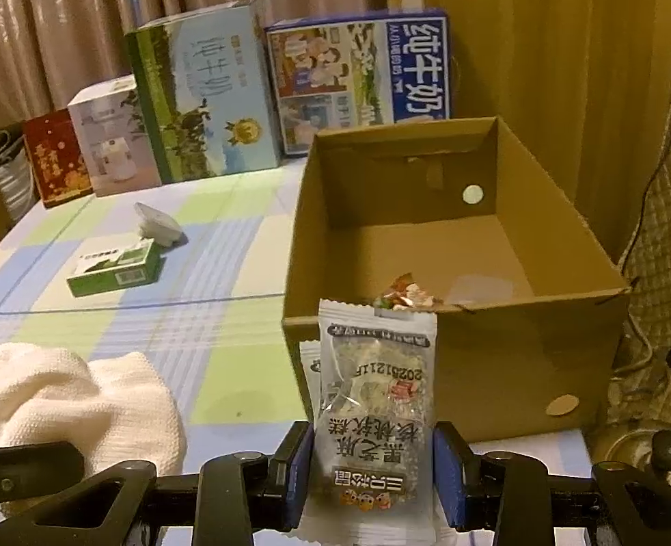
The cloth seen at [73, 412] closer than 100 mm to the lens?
no
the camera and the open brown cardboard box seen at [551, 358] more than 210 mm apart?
yes
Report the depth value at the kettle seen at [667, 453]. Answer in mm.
approximately 407 mm
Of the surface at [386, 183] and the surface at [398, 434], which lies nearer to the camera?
the surface at [398, 434]
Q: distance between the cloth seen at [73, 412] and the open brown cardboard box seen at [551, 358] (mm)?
approximately 268 mm
